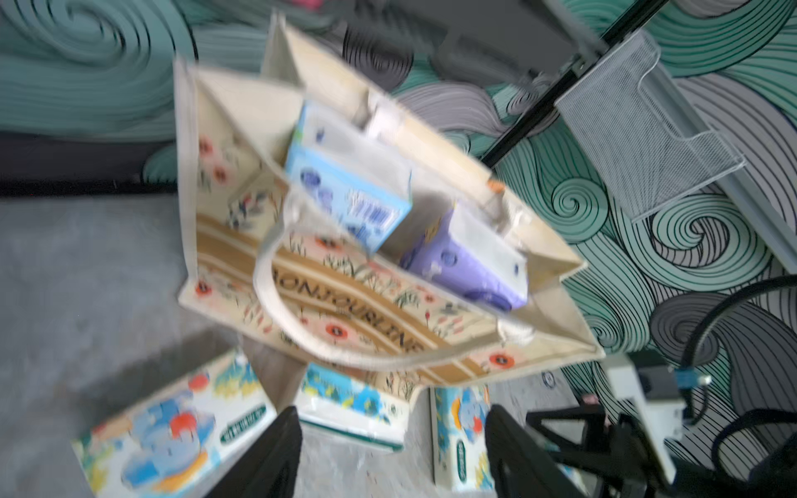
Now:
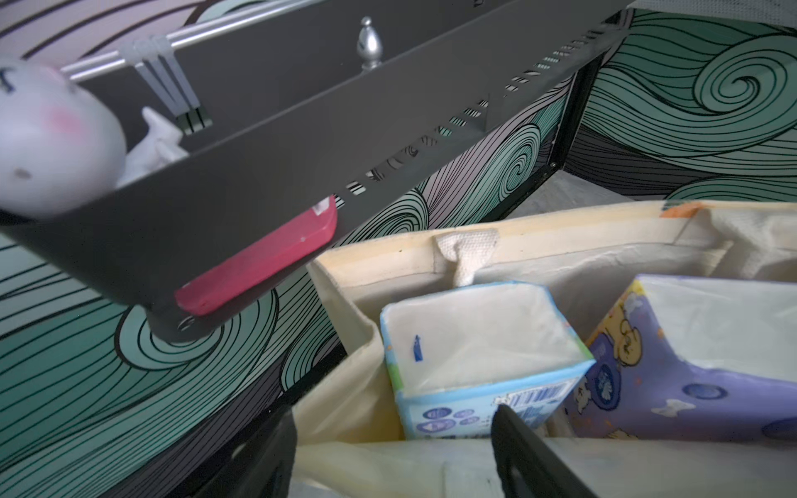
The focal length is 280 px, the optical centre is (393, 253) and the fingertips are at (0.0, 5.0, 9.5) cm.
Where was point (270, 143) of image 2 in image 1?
out of view
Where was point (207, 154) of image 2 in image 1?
out of view
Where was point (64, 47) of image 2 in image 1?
out of view
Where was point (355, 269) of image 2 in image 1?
[304, 64]
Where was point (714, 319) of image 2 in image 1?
[474, 234]
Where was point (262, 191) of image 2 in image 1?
out of view
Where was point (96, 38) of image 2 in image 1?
out of view
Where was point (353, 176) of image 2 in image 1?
out of view
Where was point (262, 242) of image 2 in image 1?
out of view
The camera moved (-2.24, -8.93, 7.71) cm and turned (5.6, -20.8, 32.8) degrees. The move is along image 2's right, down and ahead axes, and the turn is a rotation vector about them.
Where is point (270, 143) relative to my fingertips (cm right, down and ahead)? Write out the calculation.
Same point in image 1: out of view, so can't triangulate
Estimated depth ~ 9.0 cm
Right of the camera ~ -4.0 cm
Down from the camera ~ -3.4 cm
From the fingertips = (right, down, depth) - fingertips = (-4.0, -3.4, 9.0) - (0.0, 5.0, 9.5) = (-4.0, -8.4, -0.5) cm
Would closing now pinch that exact spot? no
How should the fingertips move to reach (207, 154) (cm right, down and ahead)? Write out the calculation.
Same point in image 1: out of view, so can't triangulate
Estimated depth ~ 8.1 cm
Right of the camera ~ -5.4 cm
Down from the camera ~ -2.7 cm
From the fingertips = (right, down, depth) - fingertips = (-5.4, -2.7, 8.1) - (0.0, 5.0, 9.5) = (-5.4, -7.7, -1.4) cm
Would closing now pinch that exact spot? no
